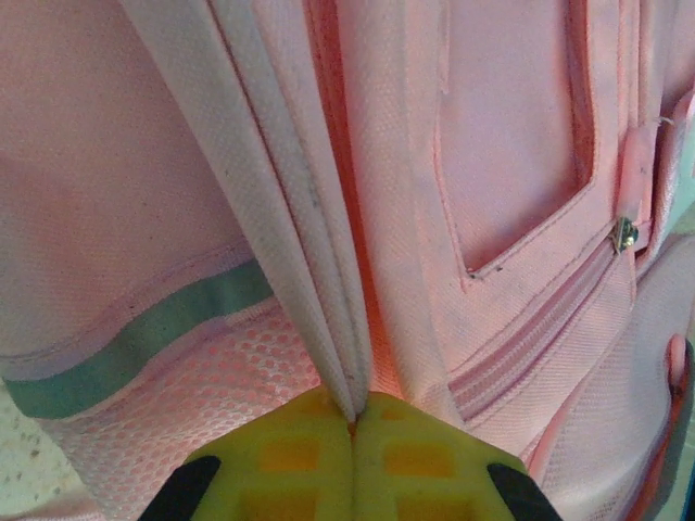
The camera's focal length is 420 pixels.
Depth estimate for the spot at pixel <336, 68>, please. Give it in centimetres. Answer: 8.6
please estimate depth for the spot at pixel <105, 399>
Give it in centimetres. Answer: 9.4
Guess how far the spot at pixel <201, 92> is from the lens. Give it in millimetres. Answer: 64
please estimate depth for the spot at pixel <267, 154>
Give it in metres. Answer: 0.071
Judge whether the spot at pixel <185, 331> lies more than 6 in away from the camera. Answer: no
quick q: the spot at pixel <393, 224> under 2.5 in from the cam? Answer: no
